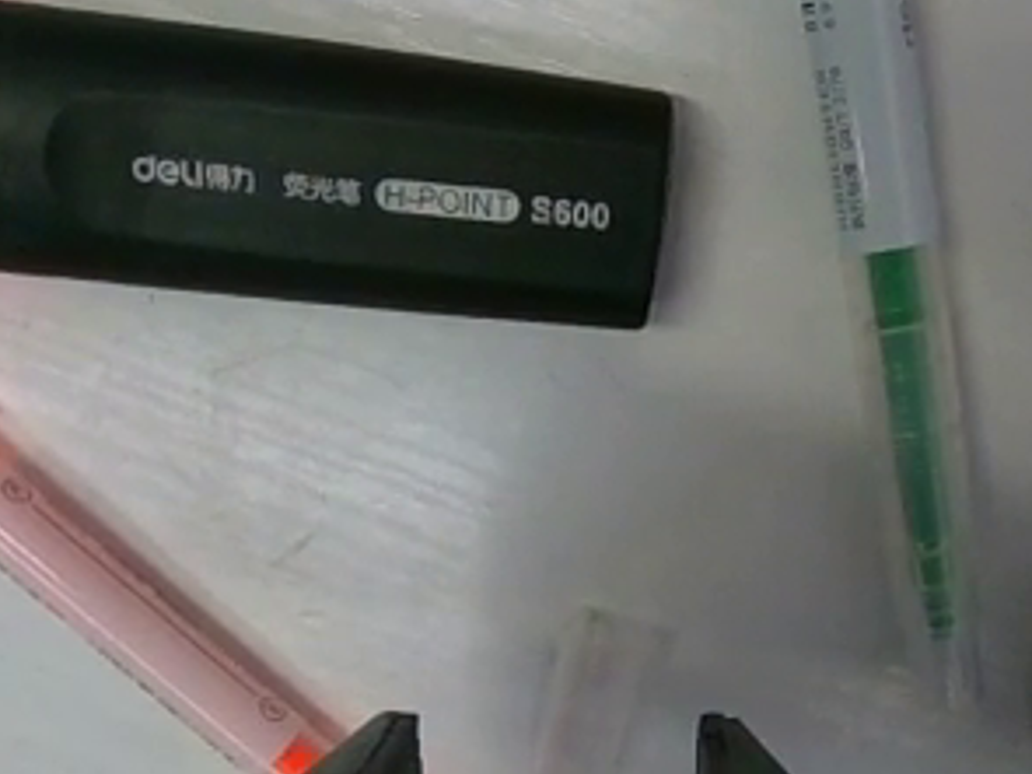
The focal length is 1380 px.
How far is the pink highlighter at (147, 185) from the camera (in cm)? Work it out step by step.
Real span ≈ 2.5 cm
Edges: (137, 281), (166, 27)
Apparent span = √((166 - 137)² + (281 - 27)²) = 256 px
Distance = focal length × real span / apparent span = 1380 × 2.5 / 256 = 13.5 cm
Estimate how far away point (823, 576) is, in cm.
15.8
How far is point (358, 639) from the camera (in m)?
0.17
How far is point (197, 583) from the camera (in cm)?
16.9
